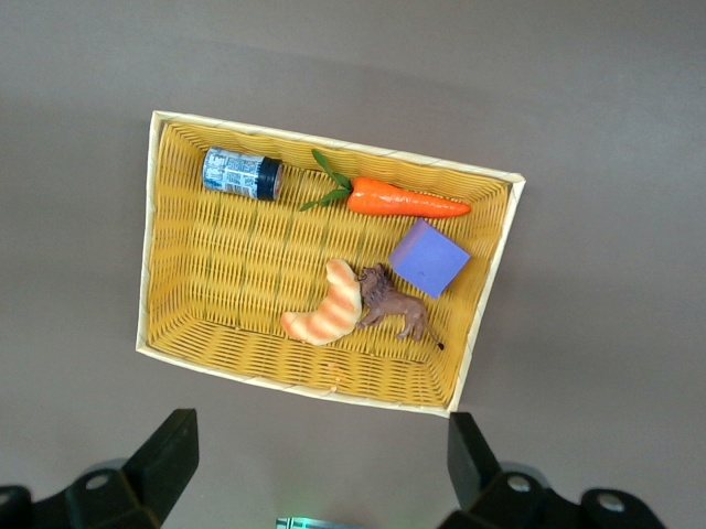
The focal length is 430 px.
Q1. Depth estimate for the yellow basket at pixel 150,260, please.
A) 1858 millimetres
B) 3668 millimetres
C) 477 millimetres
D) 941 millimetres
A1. C)

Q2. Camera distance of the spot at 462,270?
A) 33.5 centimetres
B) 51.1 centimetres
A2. B)

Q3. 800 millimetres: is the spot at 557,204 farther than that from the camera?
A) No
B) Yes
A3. A)

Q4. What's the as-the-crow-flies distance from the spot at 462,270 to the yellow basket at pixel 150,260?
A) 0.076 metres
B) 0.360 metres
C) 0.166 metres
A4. B)

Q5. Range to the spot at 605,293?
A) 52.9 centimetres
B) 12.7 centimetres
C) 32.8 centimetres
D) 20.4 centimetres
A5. A)

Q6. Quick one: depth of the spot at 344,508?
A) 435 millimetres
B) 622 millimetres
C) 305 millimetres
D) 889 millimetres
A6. B)

